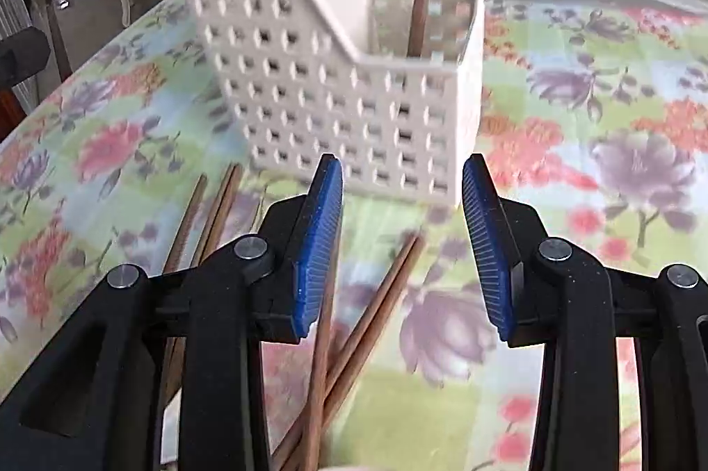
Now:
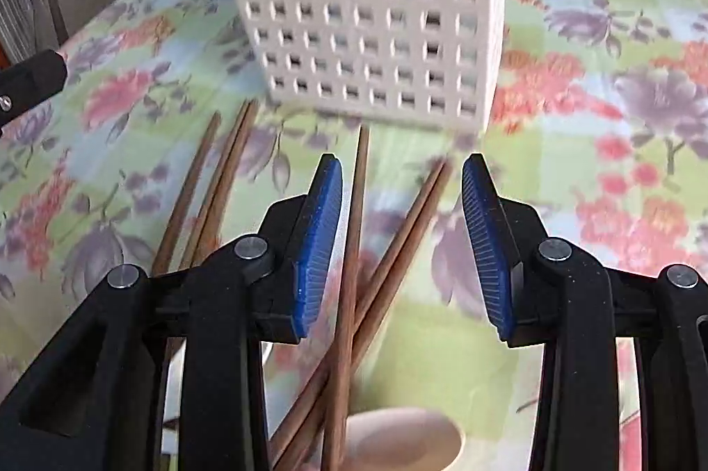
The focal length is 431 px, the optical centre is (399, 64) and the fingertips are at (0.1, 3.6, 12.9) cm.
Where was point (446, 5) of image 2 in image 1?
[414, 98]
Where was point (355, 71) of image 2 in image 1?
[331, 149]
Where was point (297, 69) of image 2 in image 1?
[277, 142]
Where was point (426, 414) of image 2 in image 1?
out of view
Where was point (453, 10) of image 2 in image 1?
[422, 103]
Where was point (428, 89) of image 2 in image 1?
[401, 169]
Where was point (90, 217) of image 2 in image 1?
[85, 271]
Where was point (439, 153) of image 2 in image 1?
[413, 227]
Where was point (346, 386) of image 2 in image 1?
[316, 444]
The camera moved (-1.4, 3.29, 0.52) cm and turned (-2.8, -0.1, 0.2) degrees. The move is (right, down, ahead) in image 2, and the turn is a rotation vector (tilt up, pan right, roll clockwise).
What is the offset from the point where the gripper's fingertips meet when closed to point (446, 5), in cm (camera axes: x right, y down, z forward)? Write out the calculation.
Match in image 1: (414, 98)
Lens distortion: small
Without the rotation = (414, 98) rotated by (2.8, 0.1, -0.2) degrees = (415, 77)
Shift in y = 77 - 5 = 72 px
Pixels from centre = 77 - 64 = 13 px
Depth = (focal length * move down - pixels from centre * move ahead) / shift = (431 * 3.29 - 13 * 0.52) / 72 = (1417.99 - 6.76) / 72 = 1411.23 / 72 = 19.6 cm
Right of the camera = (x - centre x) * depth / focal length = (446 - 399) * 19.6 / 431 = 2.1 cm
Down from the camera = (y - centre y) * depth / focal length = (5 - 64) * 19.6 / 431 = -2.7 cm
From the fingertips = (right, down, depth) - fingertips = (2.1, -2.7, 19.6) - (0.1, 3.6, 12.9) = (2.0, -6.3, 6.7) cm
Is that point where the fingertips would close? no
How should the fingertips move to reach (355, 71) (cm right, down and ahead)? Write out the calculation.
Match in image 1: (331, 149)
Lens distortion: small
Without the rotation = (331, 149) rotated by (2.8, 0.1, -0.2) degrees = (333, 128)
Shift in y = 128 - 71 = 57 px
Pixels from centre = 128 - 64 = 64 px
Depth = (focal length * move down - pixels from centre * move ahead) / shift = (431 * 3.29 - 64 * 0.52) / 57 = (1417.99 - 33.28) / 57 = 1384.71 / 57 = 24.3 cm
Right of the camera = (x - centre x) * depth / focal length = (355 - 399) * 24.3 / 431 = -2.5 cm
Down from the camera = (y - centre y) * depth / focal length = (71 - 64) * 24.3 / 431 = 0.4 cm
From the fingertips = (right, down, depth) - fingertips = (-2.5, 0.4, 24.3) - (0.1, 3.6, 12.9) = (-2.6, -3.2, 11.4) cm
Is that point where the fingertips would close? no
